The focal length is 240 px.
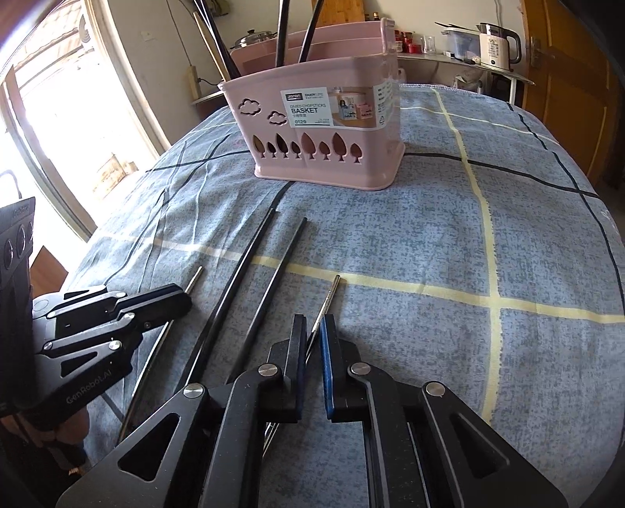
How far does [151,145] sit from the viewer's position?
103.1 centimetres

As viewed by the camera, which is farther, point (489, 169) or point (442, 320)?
point (489, 169)

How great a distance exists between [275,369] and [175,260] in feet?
0.51

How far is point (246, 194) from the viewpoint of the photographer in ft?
0.70

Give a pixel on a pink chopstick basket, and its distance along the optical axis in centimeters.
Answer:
(332,129), 15.9 centimeters

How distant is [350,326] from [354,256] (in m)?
0.05

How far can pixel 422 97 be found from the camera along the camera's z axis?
12.09 inches

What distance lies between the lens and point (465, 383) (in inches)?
3.44

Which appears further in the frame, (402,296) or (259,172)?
(259,172)

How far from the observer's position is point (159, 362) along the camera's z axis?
0.429ft

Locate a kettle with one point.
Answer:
[498, 47]

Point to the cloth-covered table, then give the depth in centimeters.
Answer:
(469, 235), 13.5 centimeters

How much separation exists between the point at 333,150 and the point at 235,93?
0.327ft

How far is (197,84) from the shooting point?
3.342 ft

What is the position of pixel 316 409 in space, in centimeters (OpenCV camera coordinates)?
(0.3, 7.0, 10.0)

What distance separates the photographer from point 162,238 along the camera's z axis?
208mm

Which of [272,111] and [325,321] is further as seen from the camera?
[272,111]

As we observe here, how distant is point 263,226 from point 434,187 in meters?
0.14

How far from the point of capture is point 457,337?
0.334 feet

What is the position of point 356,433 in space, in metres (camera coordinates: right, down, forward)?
(0.021, 0.078, 0.088)
